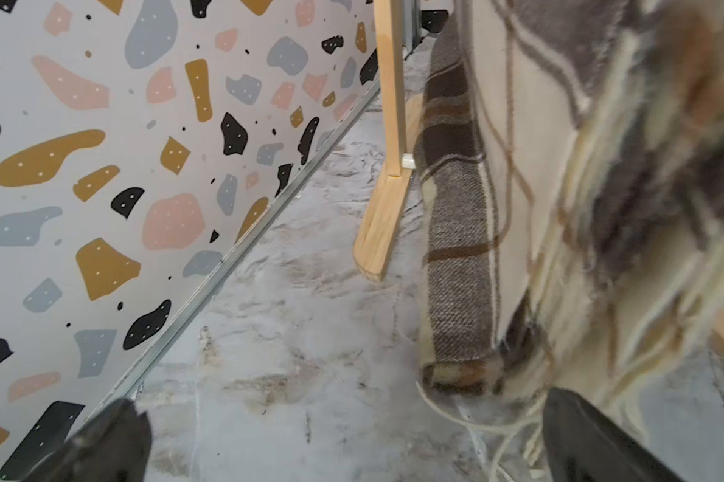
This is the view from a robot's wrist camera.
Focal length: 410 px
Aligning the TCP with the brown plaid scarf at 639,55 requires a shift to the right.
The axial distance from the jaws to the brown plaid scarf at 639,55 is 39mm.
